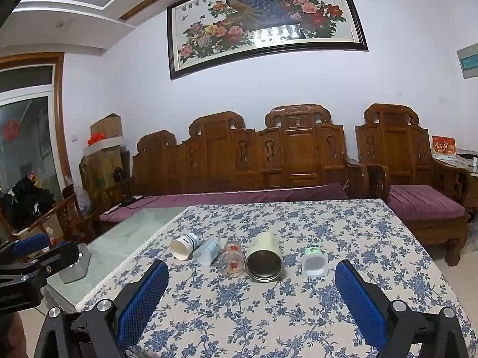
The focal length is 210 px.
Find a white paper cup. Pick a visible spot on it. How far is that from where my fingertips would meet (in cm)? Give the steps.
Where the fingertips would meet: pixel (253, 261), depth ≈ 12.9 cm
White paper cup: pixel (181, 247), depth ≈ 59.6 cm
Ahead = object depth - fingertip depth = 59.6 - 12.9 = 46.7 cm
Right of the fingertips ≈ -21.5 cm
Down from the fingertips ≈ 9.3 cm
Distance = sqrt(ahead^2 + right^2 + down^2) = sqrt(46.7^2 + (-21.5)^2 + 9.3^2) = 52.2 cm
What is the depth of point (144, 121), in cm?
187.4
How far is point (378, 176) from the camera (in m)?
0.96
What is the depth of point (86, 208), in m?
1.53
